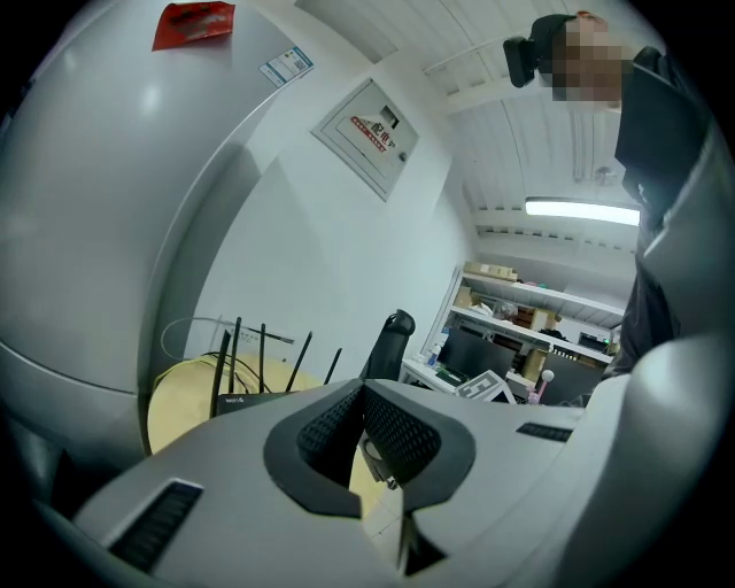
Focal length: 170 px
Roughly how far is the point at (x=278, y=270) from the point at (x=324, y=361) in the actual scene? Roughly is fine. 0.52 meters
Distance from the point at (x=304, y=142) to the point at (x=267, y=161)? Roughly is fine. 0.22 meters
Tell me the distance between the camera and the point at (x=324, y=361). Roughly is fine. 0.86 meters
